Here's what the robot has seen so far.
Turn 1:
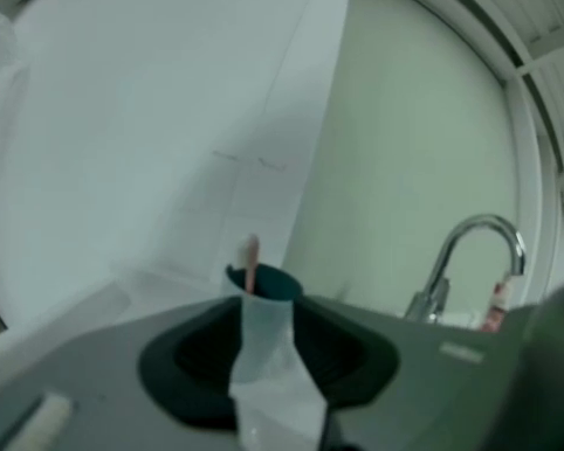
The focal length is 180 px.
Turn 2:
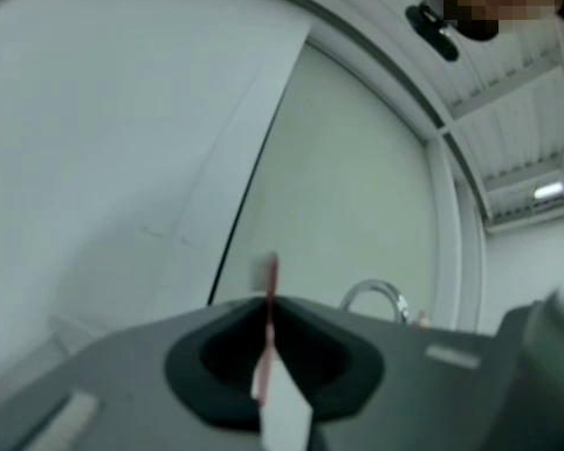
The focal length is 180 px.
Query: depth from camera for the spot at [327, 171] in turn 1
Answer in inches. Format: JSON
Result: {"answer_in": 16.3}
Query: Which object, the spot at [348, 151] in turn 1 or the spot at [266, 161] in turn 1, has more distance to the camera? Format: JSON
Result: {"answer": "spot at [348, 151] in turn 1"}
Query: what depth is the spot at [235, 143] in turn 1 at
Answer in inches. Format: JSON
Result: {"answer_in": 9.2}
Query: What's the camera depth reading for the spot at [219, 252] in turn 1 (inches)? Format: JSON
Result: {"answer_in": 9.7}
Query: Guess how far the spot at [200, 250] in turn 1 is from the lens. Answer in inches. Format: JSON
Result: {"answer_in": 9.5}
